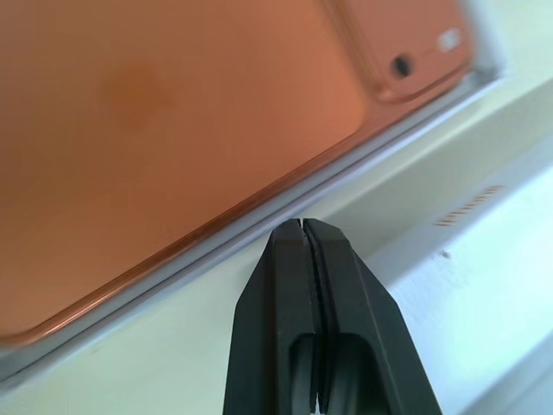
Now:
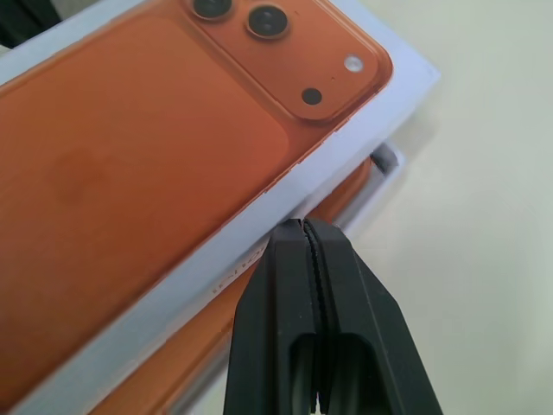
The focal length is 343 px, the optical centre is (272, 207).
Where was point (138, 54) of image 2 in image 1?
out of view
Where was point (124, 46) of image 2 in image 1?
out of view
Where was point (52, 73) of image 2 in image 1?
out of view
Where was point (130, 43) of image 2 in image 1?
out of view
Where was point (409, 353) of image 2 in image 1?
on the gripper
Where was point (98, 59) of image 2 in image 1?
out of view
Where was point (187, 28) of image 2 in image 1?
out of view
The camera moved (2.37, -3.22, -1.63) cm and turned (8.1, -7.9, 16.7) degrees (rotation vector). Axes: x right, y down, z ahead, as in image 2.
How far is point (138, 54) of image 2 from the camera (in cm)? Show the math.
Match in image 1: out of view, so can't triangulate
Depth by eye ≈ 10.5 cm
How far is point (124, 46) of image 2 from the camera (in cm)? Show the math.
Match in image 1: out of view, so can't triangulate
Depth by eye ≈ 10.6 cm
